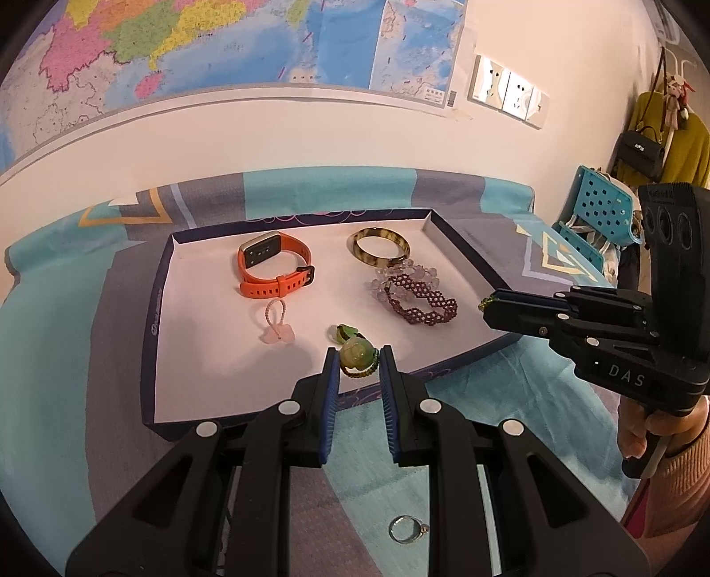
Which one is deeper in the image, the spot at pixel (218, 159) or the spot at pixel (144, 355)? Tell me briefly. Probably the spot at pixel (218, 159).
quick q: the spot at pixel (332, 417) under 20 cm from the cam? Yes.
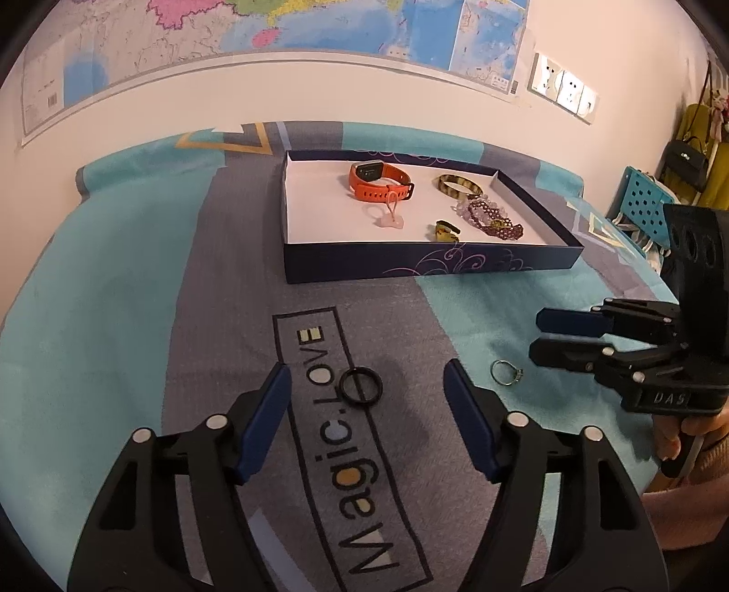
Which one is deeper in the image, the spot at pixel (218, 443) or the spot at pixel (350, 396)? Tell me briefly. Probably the spot at pixel (350, 396).
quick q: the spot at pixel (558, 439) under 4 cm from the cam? No.
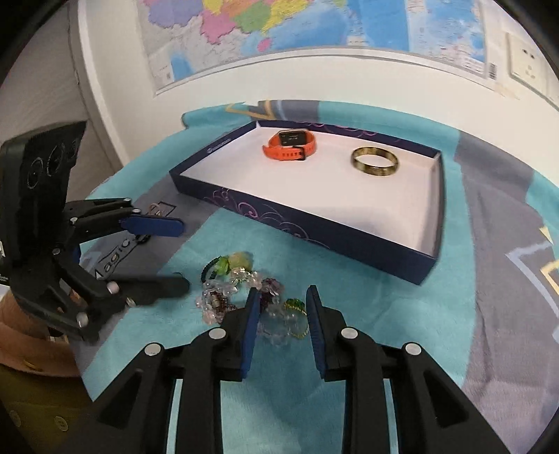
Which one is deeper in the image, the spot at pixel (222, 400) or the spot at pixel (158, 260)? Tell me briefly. Probably the spot at pixel (158, 260).
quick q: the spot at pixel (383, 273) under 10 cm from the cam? No.
